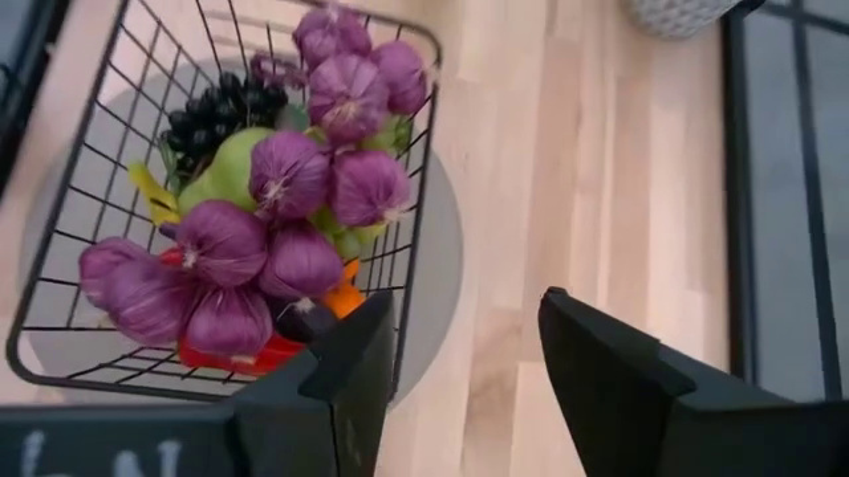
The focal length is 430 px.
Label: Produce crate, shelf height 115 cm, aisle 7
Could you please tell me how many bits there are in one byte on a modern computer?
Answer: Eight bits
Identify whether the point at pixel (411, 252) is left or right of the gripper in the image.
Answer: Left.
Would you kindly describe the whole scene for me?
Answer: The view looks down on a light wooden surface, with a black wire container on the left holding purple onion-like bulbs and other colorful items that look like fruit and vegetables. Two dark gripper fingers reach in from the bottom. A dark frame runs along the right side, and part of a pale textured object shows at the top.
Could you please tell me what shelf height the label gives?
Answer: The label gives a shelf height of 115 cm.
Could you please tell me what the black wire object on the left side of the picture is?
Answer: It is an open wire basket filled with produce-like items.
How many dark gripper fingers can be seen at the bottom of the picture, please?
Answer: Two gripper fingers
